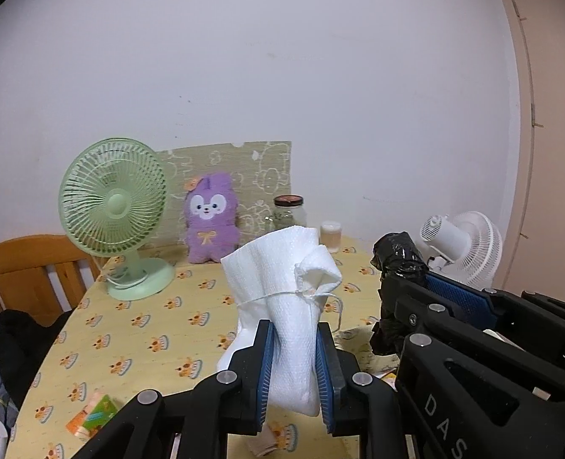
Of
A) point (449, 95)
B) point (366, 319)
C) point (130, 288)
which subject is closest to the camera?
point (366, 319)

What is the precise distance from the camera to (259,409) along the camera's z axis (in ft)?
0.210

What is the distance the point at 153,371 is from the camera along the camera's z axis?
0.980 feet

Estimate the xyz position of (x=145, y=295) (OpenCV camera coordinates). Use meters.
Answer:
(-0.291, 0.130, 0.482)

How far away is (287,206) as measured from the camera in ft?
2.025

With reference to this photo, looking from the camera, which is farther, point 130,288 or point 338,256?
point 338,256

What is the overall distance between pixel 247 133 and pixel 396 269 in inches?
23.96

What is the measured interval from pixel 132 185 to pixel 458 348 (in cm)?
47.5

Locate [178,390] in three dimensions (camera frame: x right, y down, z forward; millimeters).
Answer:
(-140, 205, 273)

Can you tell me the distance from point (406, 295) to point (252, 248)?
0.079 meters

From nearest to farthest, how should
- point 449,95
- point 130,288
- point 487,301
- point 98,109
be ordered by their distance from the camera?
point 487,301
point 130,288
point 98,109
point 449,95

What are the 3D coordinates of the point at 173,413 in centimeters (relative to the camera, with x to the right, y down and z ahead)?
(-3.4, 5.4, 5.9)

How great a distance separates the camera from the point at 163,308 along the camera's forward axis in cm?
44.5

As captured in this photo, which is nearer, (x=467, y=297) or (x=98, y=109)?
(x=467, y=297)

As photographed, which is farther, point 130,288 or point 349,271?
point 349,271

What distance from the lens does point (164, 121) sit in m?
0.592

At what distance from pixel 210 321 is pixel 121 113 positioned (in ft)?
1.931

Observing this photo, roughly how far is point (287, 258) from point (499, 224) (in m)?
1.302

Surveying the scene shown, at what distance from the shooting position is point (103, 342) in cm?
34.0

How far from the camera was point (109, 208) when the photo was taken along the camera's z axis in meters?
0.368

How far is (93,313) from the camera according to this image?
415 millimetres

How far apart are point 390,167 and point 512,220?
0.749 metres

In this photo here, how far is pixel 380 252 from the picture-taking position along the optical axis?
0.141 m
